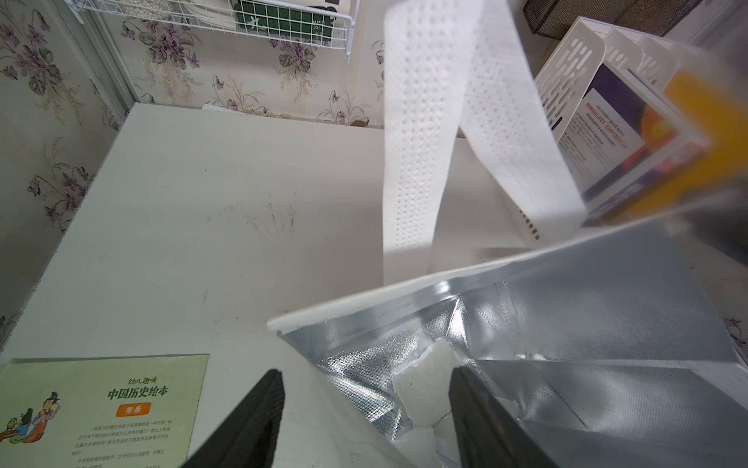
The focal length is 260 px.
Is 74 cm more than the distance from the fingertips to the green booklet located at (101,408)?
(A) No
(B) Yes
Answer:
(B) Yes
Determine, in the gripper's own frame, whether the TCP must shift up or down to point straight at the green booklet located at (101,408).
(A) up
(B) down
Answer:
(B) down
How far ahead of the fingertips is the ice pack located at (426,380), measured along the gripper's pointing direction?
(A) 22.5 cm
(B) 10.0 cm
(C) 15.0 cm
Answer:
(C) 15.0 cm
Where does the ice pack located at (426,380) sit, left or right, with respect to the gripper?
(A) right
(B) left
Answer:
(A) right
